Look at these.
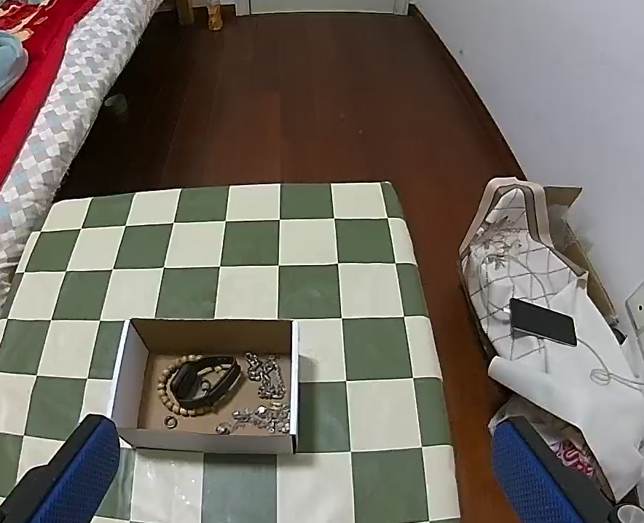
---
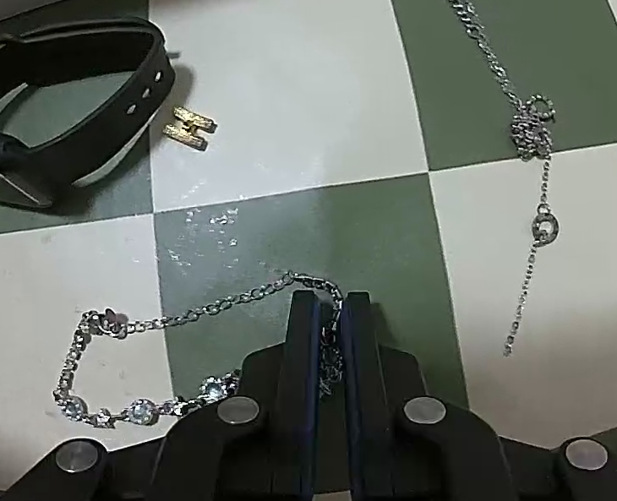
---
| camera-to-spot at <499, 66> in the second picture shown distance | 13.9 centimeters |
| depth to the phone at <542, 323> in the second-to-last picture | 81.6 centimeters |
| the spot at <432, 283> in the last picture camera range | 13.4 centimeters |
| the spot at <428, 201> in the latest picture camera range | 13.6 centimeters |
